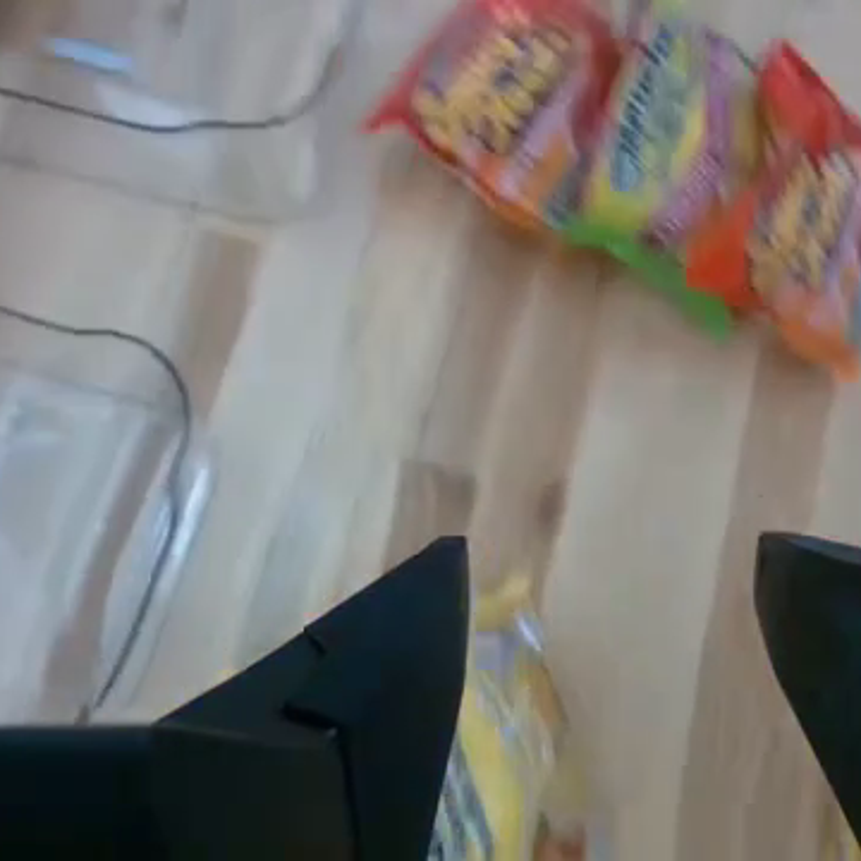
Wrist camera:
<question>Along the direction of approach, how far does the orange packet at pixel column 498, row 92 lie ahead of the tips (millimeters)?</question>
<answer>318 mm</answer>
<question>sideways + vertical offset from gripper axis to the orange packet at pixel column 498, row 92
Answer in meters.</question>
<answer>0.032 m left; 0.086 m up</answer>
